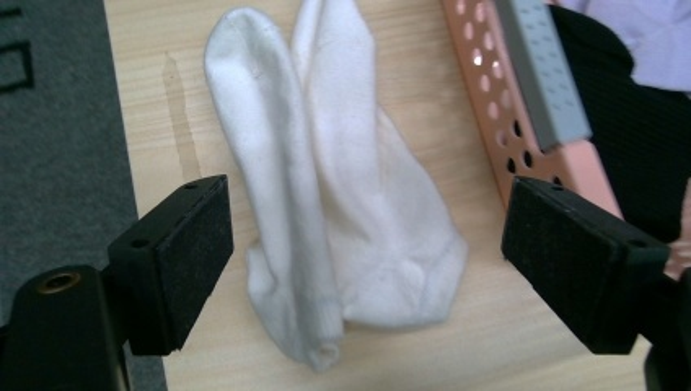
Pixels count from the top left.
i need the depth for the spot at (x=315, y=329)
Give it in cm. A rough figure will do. 16 cm.
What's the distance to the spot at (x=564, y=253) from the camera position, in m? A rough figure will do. 0.08 m.
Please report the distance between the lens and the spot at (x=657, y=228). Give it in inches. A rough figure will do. 7 in.
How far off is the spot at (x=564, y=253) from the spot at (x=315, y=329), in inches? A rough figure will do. 4 in.
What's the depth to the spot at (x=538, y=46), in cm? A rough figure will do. 12 cm.
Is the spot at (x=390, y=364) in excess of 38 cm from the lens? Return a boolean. False
